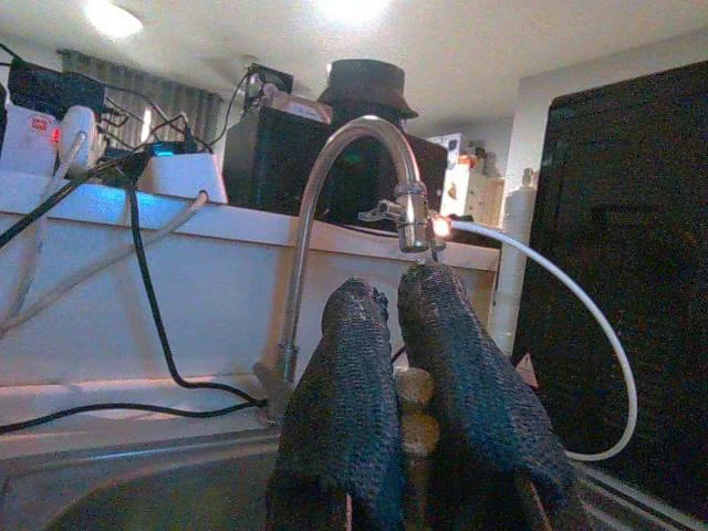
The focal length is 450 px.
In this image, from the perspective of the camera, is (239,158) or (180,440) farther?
(239,158)

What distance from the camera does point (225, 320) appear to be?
52.1 centimetres

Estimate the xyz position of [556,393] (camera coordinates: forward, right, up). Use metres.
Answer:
(0.561, 0.250, -0.155)

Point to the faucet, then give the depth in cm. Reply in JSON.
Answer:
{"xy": [412, 210], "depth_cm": 34.6}

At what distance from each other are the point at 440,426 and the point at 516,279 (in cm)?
61.8

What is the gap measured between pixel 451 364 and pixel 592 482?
0.53 m

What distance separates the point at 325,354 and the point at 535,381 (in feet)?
1.92

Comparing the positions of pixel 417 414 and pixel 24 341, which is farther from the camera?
pixel 24 341

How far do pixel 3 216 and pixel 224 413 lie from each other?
0.29 metres

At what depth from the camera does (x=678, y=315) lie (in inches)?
17.94

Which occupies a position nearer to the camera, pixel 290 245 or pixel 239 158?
pixel 290 245

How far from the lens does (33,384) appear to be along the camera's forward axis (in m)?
0.43

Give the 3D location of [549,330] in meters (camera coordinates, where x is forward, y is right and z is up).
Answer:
(0.577, 0.247, -0.078)

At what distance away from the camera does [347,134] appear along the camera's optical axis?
43.5cm

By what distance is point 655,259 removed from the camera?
474mm

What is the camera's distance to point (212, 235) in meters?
0.48

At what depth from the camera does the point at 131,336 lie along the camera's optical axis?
47.1cm

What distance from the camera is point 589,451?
1.705 ft
